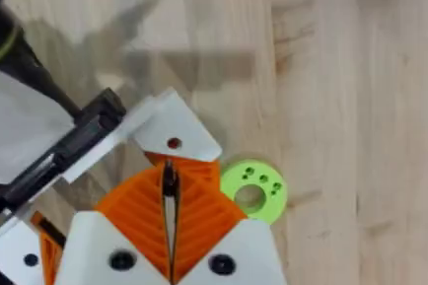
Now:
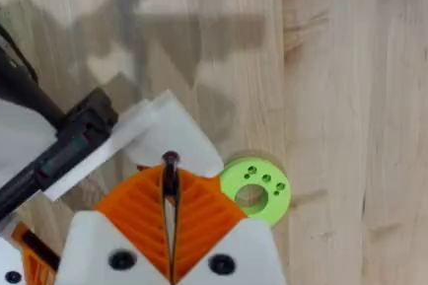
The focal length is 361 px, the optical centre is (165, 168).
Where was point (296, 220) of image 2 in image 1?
[293, 220]
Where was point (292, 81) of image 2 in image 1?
[284, 87]
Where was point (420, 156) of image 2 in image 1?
[408, 156]
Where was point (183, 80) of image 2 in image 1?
[183, 86]
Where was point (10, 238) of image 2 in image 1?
[29, 222]
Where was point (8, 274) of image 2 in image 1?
[27, 257]
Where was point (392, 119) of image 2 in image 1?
[379, 122]
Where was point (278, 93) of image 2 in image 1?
[271, 99]
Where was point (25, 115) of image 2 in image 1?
[49, 105]
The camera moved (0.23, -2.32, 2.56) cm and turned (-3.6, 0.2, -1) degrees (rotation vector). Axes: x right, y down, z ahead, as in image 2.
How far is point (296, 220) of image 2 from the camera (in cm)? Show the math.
In image 1: (293, 220)
Lens distortion: small
Without the rotation = (293, 220) rotated by (3.6, -0.2, 1) degrees = (290, 199)
Parallax in y = 199 - 220 = -21 px
Pixels from centre = 199 - 168 = 31 px
Depth = (focal length * move down - pixels from centre * move ahead) / parallax = (361 * (-2.32) - 31 * 2.56) / (-21) = (-837.52 - 79.36) / (-21) = -916.88 / (-21) = 43.7 cm
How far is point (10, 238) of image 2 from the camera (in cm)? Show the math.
In image 1: (29, 222)
Lens distortion: small
Without the rotation = (29, 222) rotated by (3.6, -0.2, 1) degrees = (28, 197)
Parallax in y = 197 - 238 = -41 px
Pixels from centre = 197 - 168 = 29 px
Depth = (focal length * move down - pixels from centre * move ahead) / parallax = (361 * (-2.32) - 29 * 2.56) / (-41) = (-837.52 - 74.24) / (-41) = -911.76 / (-41) = 22.2 cm
